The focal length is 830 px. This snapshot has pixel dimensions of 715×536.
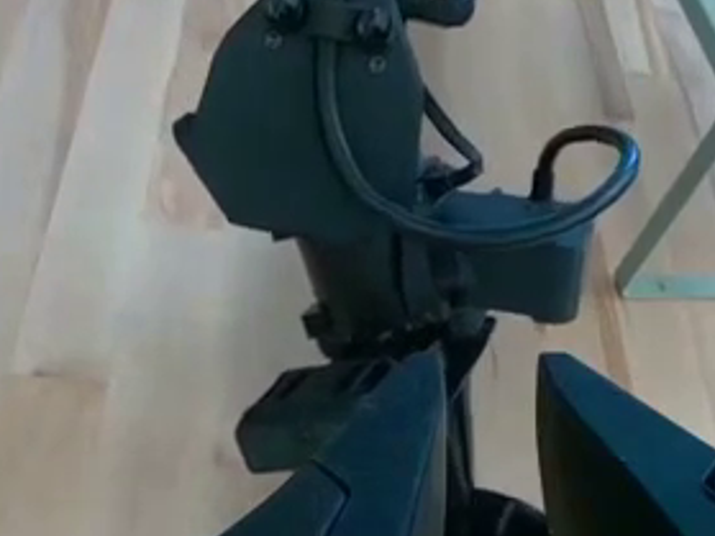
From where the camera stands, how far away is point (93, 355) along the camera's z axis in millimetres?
398

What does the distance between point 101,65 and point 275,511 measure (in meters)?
0.48

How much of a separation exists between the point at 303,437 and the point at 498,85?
36.0 centimetres

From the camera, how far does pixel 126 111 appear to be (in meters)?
0.49

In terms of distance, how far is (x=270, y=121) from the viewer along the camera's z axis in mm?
222

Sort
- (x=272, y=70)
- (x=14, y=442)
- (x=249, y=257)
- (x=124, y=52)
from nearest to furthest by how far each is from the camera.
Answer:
(x=272, y=70), (x=14, y=442), (x=249, y=257), (x=124, y=52)

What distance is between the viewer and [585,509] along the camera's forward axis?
0.278 feet

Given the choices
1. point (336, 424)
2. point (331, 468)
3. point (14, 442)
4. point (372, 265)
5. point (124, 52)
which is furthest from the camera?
point (124, 52)

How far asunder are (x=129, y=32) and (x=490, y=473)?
34.3 centimetres

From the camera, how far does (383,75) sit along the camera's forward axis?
0.724ft

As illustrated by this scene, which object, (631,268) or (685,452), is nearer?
(685,452)

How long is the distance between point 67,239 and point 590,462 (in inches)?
15.33

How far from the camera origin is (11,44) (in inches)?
19.78

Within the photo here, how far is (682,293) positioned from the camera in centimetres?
47.4

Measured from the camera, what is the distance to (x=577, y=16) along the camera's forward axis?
61.4cm

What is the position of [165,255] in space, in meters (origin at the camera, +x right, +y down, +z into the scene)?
(-0.097, -0.007, 0.436)

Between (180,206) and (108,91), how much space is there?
94 millimetres

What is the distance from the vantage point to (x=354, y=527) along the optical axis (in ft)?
0.21

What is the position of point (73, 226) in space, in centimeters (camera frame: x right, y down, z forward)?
(-14.3, -2.1, 43.6)

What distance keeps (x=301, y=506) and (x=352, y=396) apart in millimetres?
192

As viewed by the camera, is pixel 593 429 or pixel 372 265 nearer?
pixel 593 429

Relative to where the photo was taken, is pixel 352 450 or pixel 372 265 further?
pixel 372 265

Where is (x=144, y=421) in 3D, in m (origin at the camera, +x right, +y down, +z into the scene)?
(-0.094, 0.069, 0.384)
